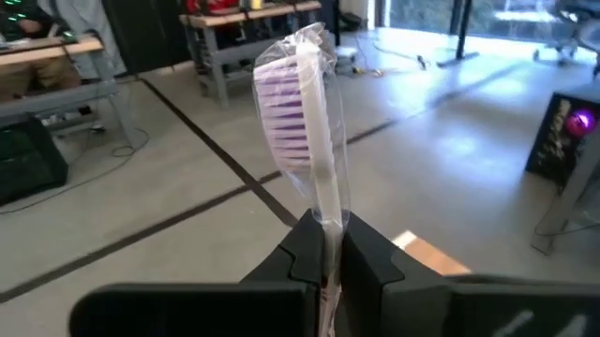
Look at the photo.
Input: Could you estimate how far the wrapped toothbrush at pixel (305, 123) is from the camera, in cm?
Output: 7.6
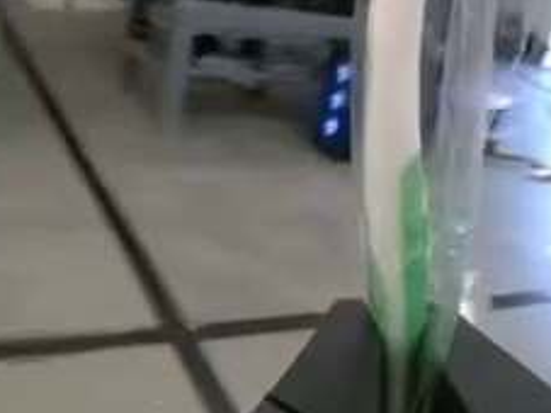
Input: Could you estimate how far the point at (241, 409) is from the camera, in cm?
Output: 176.5
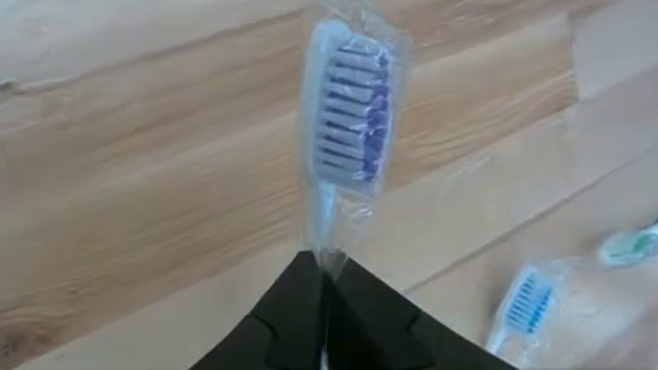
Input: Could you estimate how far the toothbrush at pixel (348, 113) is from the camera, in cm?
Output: 9.8
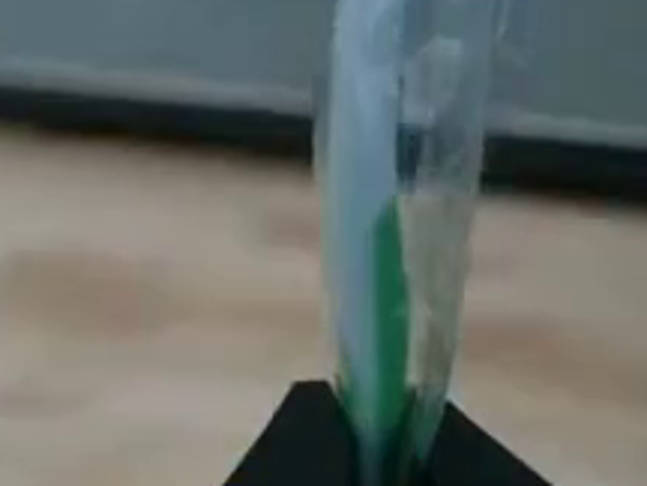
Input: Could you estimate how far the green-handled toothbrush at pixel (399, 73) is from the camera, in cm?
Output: 8.2
